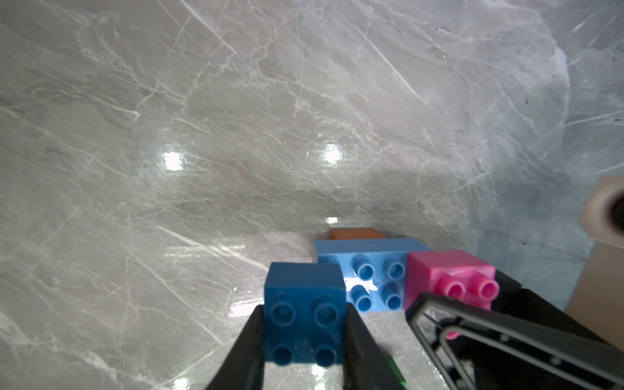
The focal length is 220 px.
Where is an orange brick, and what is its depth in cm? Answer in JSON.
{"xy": [354, 232], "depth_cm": 14.9}
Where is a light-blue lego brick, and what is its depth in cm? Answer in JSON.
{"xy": [371, 260], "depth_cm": 11.8}
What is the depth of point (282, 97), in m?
0.14
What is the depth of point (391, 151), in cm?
15.2
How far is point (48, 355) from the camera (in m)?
0.14
